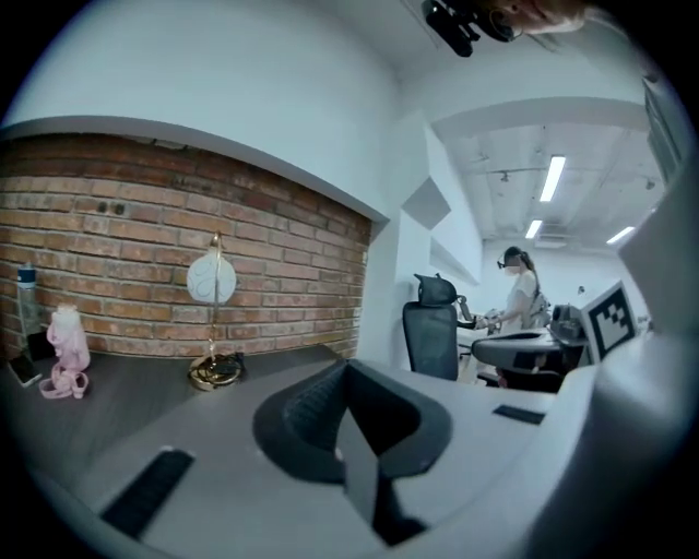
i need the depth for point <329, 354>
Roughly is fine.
65 cm
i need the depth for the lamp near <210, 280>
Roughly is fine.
33 cm
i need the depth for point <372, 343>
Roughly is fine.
84 cm
